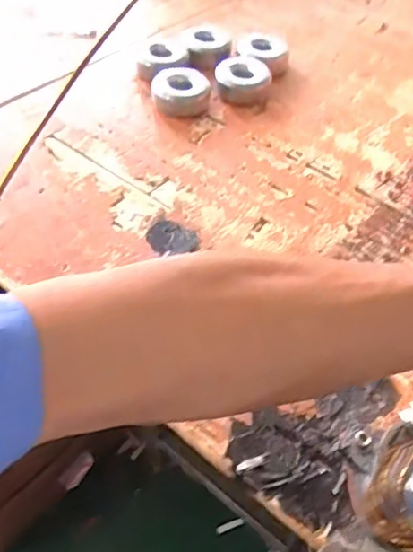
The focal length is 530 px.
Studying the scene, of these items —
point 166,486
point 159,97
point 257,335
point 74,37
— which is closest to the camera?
point 257,335

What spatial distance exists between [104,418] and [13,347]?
0.052 metres

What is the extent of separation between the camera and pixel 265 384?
0.251 m

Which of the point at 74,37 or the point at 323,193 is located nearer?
the point at 323,193

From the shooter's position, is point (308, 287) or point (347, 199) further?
point (347, 199)

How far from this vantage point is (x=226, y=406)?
257 millimetres

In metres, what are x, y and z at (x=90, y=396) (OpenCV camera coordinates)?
(-0.049, 0.050, 0.233)

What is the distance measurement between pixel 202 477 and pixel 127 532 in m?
0.214

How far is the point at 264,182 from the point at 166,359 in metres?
0.388

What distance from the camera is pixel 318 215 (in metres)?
0.563

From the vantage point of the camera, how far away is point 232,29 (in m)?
0.798

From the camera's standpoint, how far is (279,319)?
0.246 metres

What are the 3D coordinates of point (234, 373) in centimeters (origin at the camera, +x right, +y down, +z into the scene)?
(1.3, 4.4, 24.6)

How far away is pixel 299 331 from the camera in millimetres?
248

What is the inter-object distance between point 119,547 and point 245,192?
80.8cm

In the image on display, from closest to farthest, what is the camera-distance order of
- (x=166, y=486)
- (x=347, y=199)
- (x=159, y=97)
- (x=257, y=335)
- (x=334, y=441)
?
(x=257, y=335), (x=334, y=441), (x=347, y=199), (x=159, y=97), (x=166, y=486)

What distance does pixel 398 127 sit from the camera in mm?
663

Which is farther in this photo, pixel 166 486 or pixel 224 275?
pixel 166 486

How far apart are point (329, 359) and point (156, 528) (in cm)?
95.7

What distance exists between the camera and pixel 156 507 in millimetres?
1106

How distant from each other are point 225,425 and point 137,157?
1.080 feet

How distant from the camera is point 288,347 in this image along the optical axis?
0.810 ft

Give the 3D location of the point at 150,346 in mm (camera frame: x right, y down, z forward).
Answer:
(-24, 30, 236)
